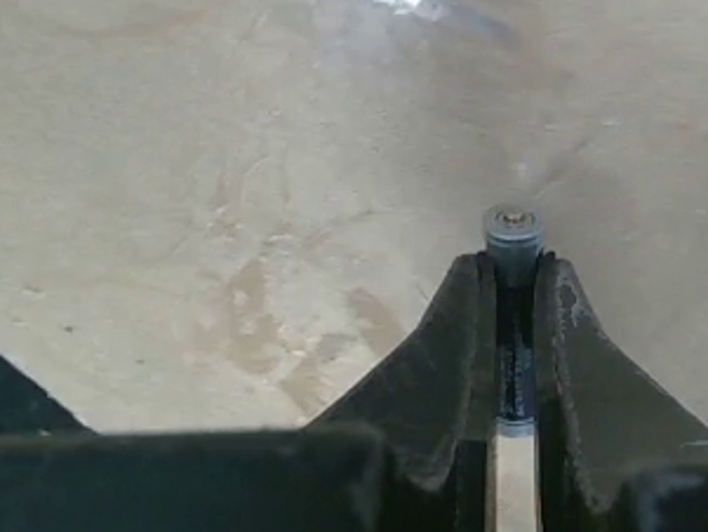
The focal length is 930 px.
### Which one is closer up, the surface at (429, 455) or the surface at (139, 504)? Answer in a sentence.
The surface at (139, 504) is closest.

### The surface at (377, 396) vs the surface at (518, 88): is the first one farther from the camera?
No.

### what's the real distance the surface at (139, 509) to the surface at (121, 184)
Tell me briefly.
15.0 centimeters

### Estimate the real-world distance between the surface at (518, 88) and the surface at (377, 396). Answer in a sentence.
They're about 8.0 centimeters apart.

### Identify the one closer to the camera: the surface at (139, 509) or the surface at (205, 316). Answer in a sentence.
The nearer one is the surface at (139, 509).

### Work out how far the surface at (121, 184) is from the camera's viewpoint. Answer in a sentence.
It's about 17.9 centimeters away.

